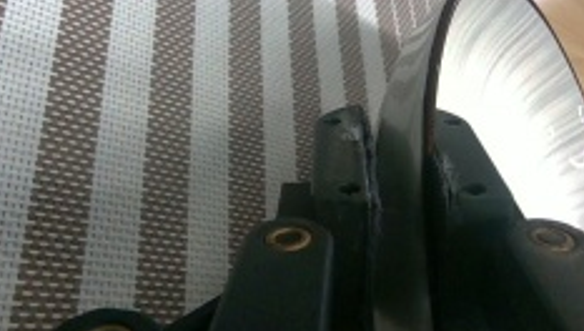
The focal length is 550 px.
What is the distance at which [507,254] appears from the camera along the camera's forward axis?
0.226 feet

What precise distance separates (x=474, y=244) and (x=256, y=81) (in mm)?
100

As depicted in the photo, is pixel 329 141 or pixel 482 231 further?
pixel 329 141

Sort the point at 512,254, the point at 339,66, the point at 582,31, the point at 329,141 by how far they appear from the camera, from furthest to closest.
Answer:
the point at 582,31
the point at 339,66
the point at 329,141
the point at 512,254

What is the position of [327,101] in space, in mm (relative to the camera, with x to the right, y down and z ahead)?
(12, -21, 178)

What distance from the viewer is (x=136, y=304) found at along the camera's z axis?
11.9 centimetres

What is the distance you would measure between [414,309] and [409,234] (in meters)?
0.011

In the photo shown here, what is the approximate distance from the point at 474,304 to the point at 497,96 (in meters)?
0.133

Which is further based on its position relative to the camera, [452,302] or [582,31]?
[582,31]

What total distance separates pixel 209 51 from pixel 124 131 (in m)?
0.038

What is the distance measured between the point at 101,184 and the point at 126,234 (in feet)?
0.040

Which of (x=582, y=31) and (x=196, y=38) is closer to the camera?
(x=196, y=38)

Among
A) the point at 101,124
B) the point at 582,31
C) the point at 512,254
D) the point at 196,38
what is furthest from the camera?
the point at 582,31

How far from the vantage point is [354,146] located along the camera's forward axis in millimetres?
97

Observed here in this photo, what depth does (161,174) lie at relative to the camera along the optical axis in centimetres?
13.2

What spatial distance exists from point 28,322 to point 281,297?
65 millimetres

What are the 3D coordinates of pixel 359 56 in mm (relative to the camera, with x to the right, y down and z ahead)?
(25, -40, 199)

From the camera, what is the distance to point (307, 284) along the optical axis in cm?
6.5

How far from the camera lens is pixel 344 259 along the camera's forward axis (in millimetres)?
81

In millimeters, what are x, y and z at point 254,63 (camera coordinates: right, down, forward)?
(-11, -31, 164)

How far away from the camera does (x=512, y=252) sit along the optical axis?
68 millimetres

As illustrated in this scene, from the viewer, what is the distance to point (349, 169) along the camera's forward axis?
9.1cm

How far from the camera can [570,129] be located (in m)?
0.202
